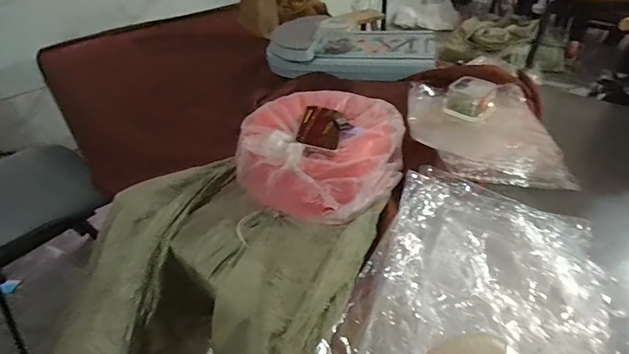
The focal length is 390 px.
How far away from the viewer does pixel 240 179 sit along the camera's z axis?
71.3 cm

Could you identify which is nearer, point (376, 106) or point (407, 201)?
point (407, 201)

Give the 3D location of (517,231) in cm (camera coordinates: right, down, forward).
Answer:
(32.4, 8.6, 61.8)

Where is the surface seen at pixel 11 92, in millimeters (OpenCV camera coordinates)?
(-1391, -385, 1782)

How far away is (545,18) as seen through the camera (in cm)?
215.8

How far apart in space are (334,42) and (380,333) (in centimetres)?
86.0

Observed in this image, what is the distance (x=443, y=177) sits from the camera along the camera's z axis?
0.67 metres

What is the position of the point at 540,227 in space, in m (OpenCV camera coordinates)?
(0.359, 0.080, 0.617)

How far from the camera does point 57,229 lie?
37.95 inches

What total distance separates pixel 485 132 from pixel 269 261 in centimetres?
56.9

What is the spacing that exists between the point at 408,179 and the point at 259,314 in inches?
12.50

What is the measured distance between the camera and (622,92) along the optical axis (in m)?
1.08

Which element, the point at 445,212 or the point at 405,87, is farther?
the point at 405,87

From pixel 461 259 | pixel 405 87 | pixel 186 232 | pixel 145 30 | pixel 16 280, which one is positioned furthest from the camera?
pixel 145 30

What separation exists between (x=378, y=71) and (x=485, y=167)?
473 mm

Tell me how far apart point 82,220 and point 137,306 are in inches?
18.62

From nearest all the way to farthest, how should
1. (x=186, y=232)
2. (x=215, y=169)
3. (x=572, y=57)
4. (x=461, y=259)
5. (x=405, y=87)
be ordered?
(x=461, y=259)
(x=186, y=232)
(x=215, y=169)
(x=405, y=87)
(x=572, y=57)

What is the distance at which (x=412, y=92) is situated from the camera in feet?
3.28

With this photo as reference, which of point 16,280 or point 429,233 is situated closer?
point 429,233

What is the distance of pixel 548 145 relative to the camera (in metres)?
0.79

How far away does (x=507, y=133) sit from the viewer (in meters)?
0.86

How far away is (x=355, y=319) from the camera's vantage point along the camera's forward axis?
1.740ft

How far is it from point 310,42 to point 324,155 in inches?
22.34
